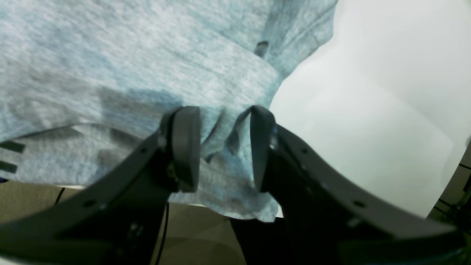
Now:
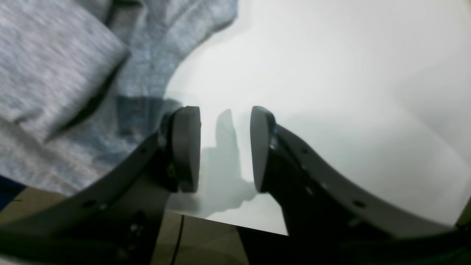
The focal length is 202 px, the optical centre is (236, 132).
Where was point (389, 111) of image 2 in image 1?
[354, 84]
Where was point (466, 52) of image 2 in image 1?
[428, 21]
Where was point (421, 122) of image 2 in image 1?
[387, 95]
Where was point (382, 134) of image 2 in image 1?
[348, 108]
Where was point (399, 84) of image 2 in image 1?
[362, 55]
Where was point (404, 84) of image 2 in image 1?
[367, 55]
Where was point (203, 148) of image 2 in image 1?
hidden
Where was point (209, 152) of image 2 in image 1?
hidden
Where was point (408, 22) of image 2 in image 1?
out of view
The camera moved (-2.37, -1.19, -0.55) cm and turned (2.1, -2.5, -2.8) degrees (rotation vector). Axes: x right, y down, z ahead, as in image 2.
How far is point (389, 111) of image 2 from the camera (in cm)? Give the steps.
Match in image 1: (354, 84)
Lens distortion: small
Corrected for the turn = (354, 84) rotated by (-2.1, 2.5, 2.8) degrees = (367, 97)
Parallax in x = 367 - 389 = -22 px
Pixels from centre = 367 - 236 = 131 px
Depth = (focal length · move right - pixels from centre · move ahead) / parallax = (202 · (-2.37) - 131 · (-0.55)) / (-22) = (-478.74 - (-72.05)) / (-22) = -406.69 / (-22) = 18.5 cm
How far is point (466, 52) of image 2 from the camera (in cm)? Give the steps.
Match in image 1: (428, 21)
Lens distortion: too large to triangulate
Depth by eye ≈ 17.4 cm
